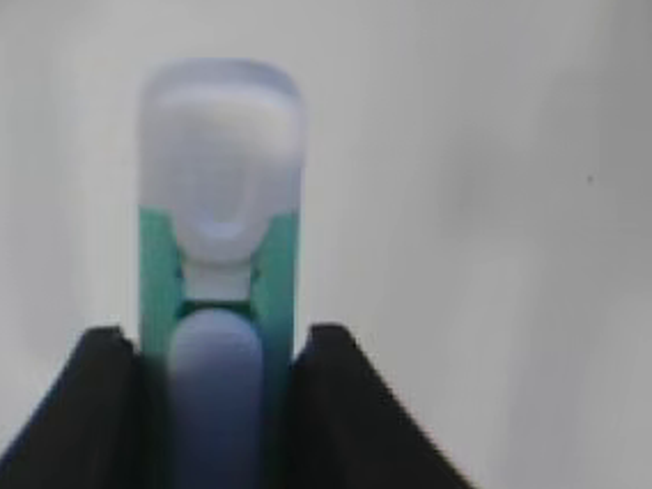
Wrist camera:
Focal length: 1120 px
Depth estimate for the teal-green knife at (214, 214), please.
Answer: 102 mm
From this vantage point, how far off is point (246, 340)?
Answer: 106 mm
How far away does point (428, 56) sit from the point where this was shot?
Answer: 302 mm
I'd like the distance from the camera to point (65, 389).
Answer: 101 mm
